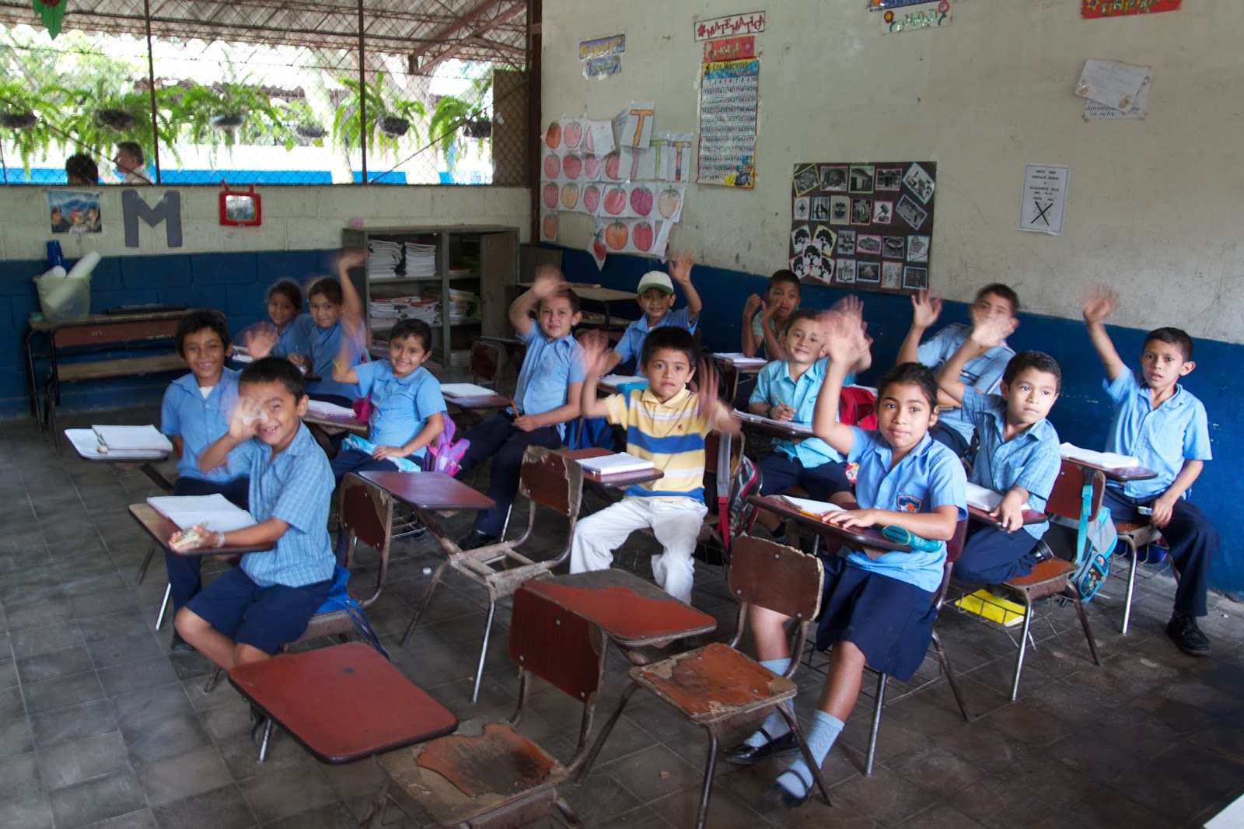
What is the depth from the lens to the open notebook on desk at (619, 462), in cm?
349.2
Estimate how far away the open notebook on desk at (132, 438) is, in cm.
349.4
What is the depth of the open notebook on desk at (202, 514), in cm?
284.4
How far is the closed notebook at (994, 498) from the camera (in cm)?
331.5
